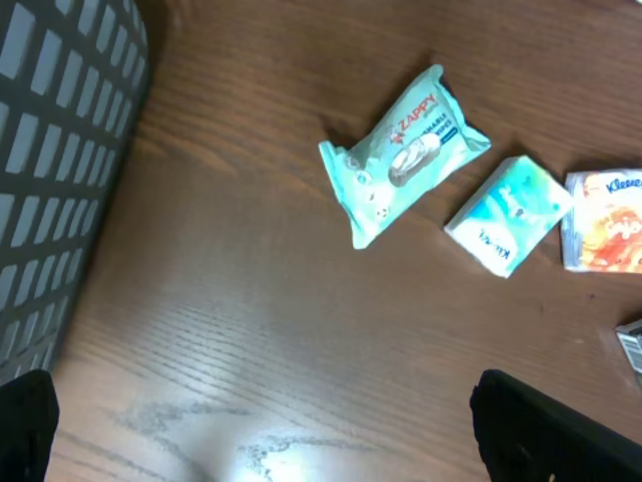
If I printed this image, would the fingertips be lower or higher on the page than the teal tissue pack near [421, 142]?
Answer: lower
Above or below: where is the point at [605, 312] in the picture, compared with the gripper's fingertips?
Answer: above
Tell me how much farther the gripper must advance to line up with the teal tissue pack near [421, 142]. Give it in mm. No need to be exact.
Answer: 226
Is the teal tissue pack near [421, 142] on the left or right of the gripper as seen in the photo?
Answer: right
